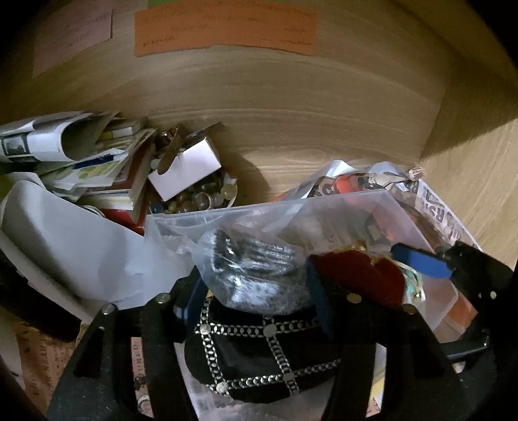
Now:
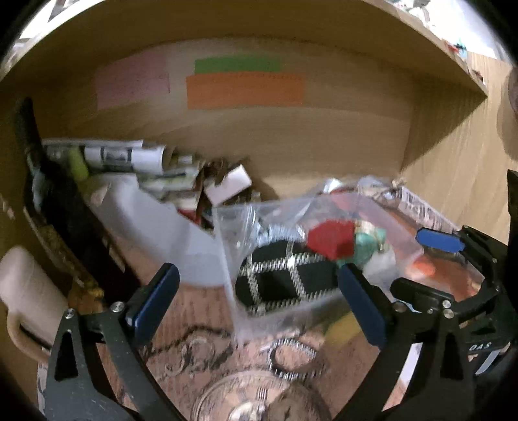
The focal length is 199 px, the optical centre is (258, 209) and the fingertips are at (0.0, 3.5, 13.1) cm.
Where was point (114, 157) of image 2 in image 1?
[13, 148]
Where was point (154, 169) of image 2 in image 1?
[60, 157]
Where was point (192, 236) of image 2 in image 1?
[130, 250]
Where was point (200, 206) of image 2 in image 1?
[146, 200]
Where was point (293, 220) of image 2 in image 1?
[280, 220]
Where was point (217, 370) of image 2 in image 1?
out of view
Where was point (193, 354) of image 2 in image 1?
[144, 411]
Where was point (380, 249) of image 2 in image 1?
[416, 295]
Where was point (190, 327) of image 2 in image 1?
[136, 380]
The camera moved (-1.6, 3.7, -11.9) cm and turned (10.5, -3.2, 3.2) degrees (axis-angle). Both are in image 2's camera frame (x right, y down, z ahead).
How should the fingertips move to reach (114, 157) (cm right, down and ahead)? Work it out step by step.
Match in image 1: (13, 148)
Lens distortion: too large to triangulate
Depth by eye ~ 18.8 cm
Right of the camera ~ -17.5 cm
Down from the camera ~ -6.2 cm
Offset = (right, down, depth) - fingertips = (-17.5, -6.2, 18.8) - (0.0, 3.5, 13.1) = (-17.5, -9.7, 5.7) cm
Between the fingers? no
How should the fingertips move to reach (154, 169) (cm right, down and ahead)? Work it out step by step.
Match in image 1: (60, 157)
Lens distortion: too large to triangulate
Depth by eye ~ 21.8 cm
Right of the camera ~ -12.9 cm
Down from the camera ~ -5.0 cm
Offset = (right, down, depth) - fingertips = (-12.9, -5.0, 21.8) - (0.0, 3.5, 13.1) = (-12.9, -8.5, 8.7) cm
Between the fingers? no
